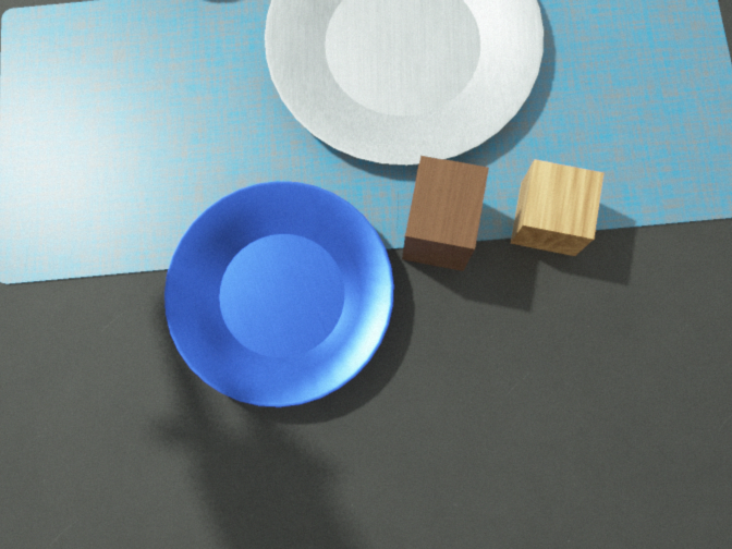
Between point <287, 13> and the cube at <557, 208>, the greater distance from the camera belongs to point <287, 13>.
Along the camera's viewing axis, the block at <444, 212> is 51.1 centimetres out.
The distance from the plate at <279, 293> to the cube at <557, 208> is 22.3 centimetres.
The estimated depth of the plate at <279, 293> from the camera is 56.9 centimetres.
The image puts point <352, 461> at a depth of 54.6 centimetres.
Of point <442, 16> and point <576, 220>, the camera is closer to point <576, 220>.
